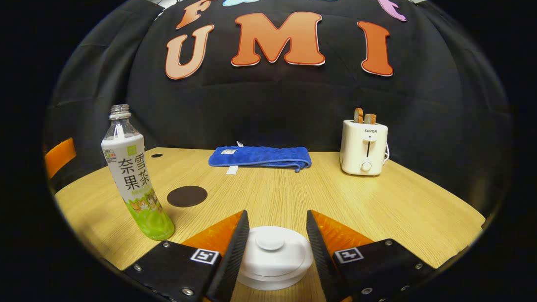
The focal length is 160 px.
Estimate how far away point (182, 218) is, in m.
0.215
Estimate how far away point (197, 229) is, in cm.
19.6
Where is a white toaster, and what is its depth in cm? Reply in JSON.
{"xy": [363, 146], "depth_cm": 39.2}
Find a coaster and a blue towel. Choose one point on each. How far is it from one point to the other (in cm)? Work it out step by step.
Coaster: at (185, 196), depth ≈ 29.0 cm
Blue towel: at (248, 155), depth ≈ 53.8 cm
Offset across the image ≈ 13.4 cm
Depth offset = 53.8 - 29.0 = 24.8 cm
Distance = √(offset across the image² + depth offset²) = √(13.4² + 24.8²) = 28.2 cm
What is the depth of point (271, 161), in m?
0.505
